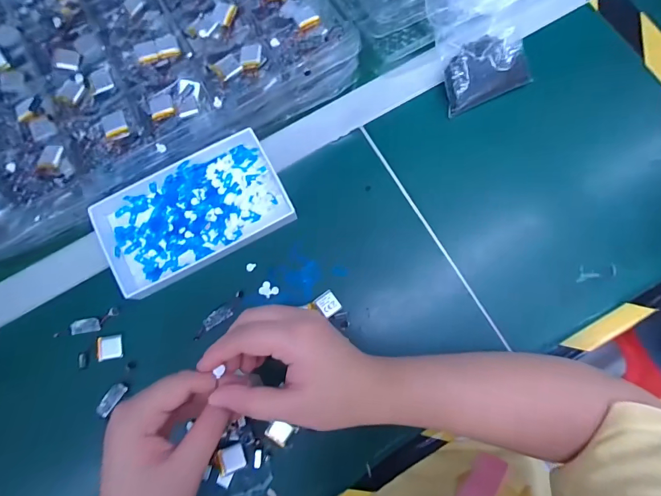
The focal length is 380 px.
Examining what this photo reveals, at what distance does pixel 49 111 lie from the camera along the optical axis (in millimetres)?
372

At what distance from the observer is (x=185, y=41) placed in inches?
15.10

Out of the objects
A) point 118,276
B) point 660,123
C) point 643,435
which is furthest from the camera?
point 660,123

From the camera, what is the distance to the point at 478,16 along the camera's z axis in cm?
39.2

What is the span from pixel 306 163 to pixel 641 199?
34.5 centimetres

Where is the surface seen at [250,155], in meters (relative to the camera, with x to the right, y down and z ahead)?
(-0.083, -0.095, 0.394)

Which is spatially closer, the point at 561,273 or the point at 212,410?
the point at 212,410

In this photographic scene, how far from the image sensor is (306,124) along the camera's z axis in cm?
41.5

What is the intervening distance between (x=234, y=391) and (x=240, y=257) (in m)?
0.16

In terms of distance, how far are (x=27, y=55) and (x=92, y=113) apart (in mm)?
98

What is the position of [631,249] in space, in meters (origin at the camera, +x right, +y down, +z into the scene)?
(0.293, 0.001, 0.370)

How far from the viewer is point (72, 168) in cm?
35.7

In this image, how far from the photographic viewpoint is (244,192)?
387mm

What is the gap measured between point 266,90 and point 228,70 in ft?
0.13

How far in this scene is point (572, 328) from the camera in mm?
351

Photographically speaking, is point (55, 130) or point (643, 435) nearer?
point (643, 435)

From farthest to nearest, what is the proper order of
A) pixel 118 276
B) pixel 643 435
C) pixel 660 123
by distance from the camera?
1. pixel 660 123
2. pixel 118 276
3. pixel 643 435

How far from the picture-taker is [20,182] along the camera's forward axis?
0.36m

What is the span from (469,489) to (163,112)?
49.0cm

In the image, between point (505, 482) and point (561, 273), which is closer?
point (561, 273)

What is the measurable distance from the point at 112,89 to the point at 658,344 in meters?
0.80

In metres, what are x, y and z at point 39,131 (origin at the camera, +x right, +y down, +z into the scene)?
(-0.279, -0.112, 0.366)

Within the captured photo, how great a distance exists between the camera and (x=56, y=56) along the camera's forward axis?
1.257 feet
